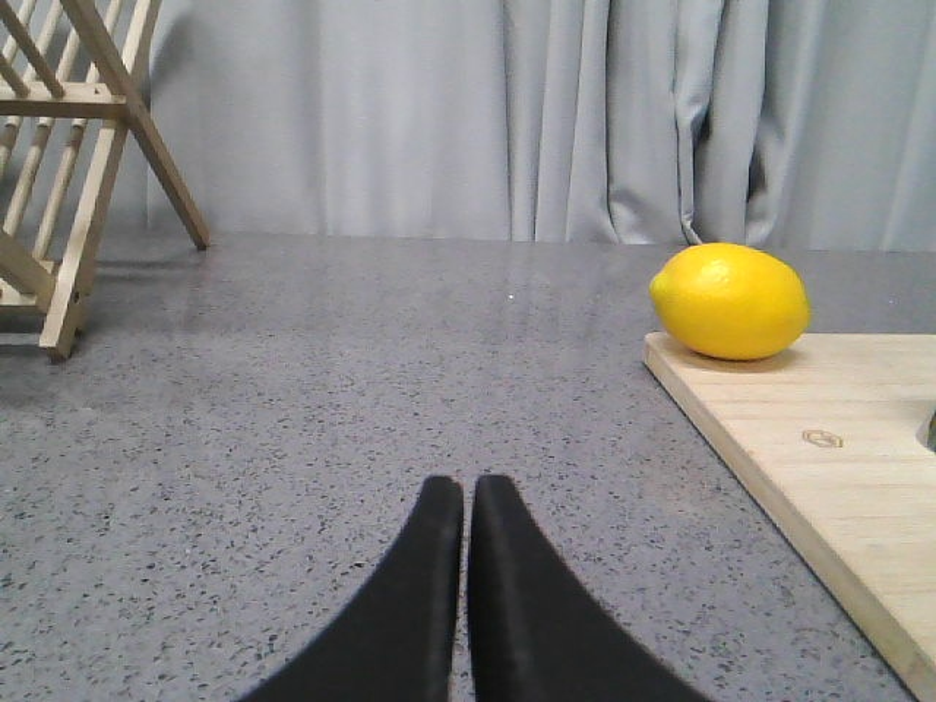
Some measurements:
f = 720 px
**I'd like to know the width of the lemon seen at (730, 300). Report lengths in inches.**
3.2 inches

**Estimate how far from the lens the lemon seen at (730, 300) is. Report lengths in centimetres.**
38.0 centimetres

